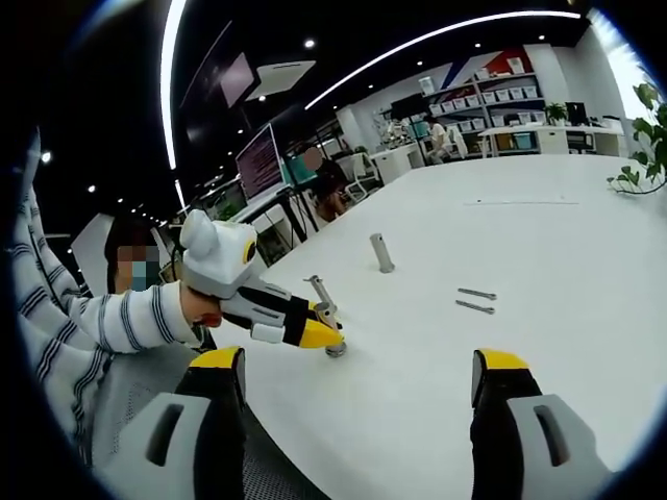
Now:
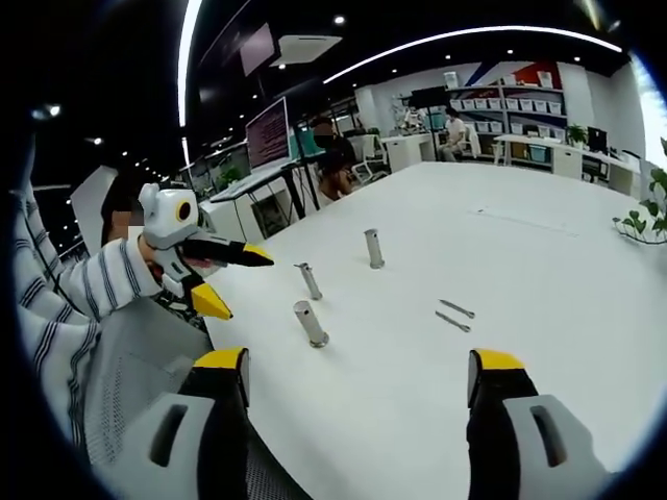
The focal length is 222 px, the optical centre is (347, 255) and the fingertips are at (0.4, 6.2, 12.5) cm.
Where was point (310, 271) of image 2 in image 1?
[320, 282]
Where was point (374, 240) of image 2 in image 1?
[381, 244]
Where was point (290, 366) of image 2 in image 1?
[308, 379]
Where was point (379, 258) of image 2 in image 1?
[389, 262]
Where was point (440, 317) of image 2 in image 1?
[461, 305]
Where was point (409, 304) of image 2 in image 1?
[425, 299]
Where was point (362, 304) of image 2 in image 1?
[377, 308]
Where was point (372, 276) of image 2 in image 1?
[383, 280]
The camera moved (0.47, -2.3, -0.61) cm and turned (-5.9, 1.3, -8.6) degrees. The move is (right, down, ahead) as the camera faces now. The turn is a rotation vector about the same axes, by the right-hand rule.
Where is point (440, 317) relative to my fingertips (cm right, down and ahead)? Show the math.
Same point in image 1: (461, 305)
Lens distortion: significant, but it mostly cancels in the depth
Corrected for the turn = (461, 305) rotated by (5.9, -1.3, 8.6) degrees = (446, 297)
Parallax in y = 297 - 317 = -20 px
Pixels from centre = 297 - 255 = 42 px
Depth = (focal length * move down - pixels from centre * move ahead) / parallax = (222 * (-2.3) - 42 * (-0.61)) / (-20) = (-510.6 - (-25.62)) / (-20) = -484.98 / (-20) = 24.2 cm
Right of the camera: about 11.1 cm
Down from the camera: about 7.5 cm
Offset = (right, down, depth) - fingertips = (11.1, 7.5, 24.2) - (0.4, 6.2, 12.5) = (10.7, 1.3, 11.7) cm
Would the fingertips close on that exact spot? no
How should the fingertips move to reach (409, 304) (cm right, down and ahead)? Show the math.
Same point in image 1: (425, 299)
Lens distortion: small
Corrected for the turn = (425, 299) rotated by (5.9, -1.3, 8.6) degrees = (413, 286)
Parallax in y = 286 - 304 = -18 px
Pixels from centre = 286 - 255 = 31 px
Depth = (focal length * move down - pixels from centre * move ahead) / parallax = (222 * (-2.3) - 31 * (-0.61)) / (-18) = (-510.6 - (-18.91)) / (-18) = -491.69 / (-18) = 27.3 cm
Right of the camera: about 8.0 cm
Down from the camera: about 6.4 cm
Offset = (right, down, depth) - fingertips = (8.0, 6.4, 27.3) - (0.4, 6.2, 12.5) = (7.6, 0.2, 14.8) cm
Would the fingertips close on that exact spot? no
